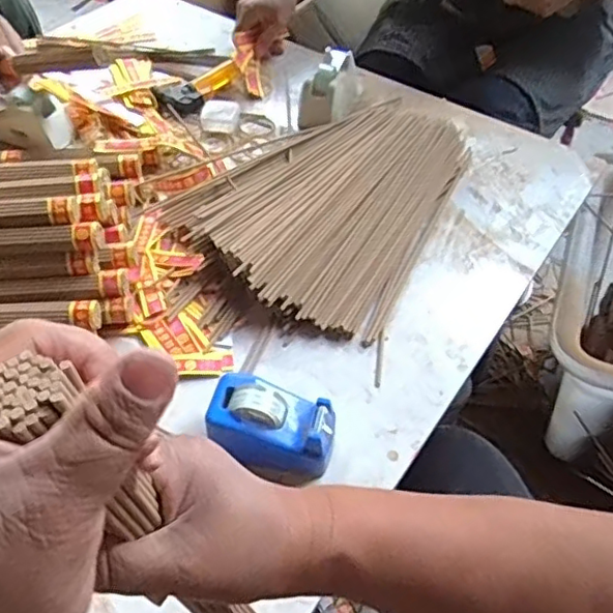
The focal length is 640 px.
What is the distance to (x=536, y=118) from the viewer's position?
0.91m

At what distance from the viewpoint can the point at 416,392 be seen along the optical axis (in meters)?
0.56

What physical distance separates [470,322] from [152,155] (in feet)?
1.36

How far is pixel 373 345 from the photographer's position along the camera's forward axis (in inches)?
23.45

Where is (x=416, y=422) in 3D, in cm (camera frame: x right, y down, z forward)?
(9.4, 10.0, 54.8)

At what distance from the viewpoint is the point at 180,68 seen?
88.6 centimetres

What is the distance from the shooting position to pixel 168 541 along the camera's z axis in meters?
0.24

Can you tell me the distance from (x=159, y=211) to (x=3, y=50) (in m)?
0.30

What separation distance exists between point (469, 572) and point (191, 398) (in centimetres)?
32.5

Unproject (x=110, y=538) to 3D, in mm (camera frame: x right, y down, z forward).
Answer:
(-74, 87, 240)

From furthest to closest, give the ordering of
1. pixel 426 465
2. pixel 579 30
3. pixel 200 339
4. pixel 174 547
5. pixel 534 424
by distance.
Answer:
1. pixel 534 424
2. pixel 579 30
3. pixel 200 339
4. pixel 426 465
5. pixel 174 547

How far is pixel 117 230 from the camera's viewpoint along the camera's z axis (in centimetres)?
62.9

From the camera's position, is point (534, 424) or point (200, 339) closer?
point (200, 339)

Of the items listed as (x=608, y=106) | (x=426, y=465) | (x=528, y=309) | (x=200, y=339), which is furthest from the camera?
(x=608, y=106)

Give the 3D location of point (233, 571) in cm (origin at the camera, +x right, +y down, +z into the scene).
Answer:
(-2.9, 10.3, 25.0)

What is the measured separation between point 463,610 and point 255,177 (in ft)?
1.71

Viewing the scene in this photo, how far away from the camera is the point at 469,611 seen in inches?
11.29

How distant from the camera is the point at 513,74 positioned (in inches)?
35.05

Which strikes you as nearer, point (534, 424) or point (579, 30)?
point (579, 30)

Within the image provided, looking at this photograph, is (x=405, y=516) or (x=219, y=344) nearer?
(x=405, y=516)

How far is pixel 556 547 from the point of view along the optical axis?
29.4cm

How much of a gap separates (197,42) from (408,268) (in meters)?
0.53

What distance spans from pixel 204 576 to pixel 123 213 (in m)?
0.47
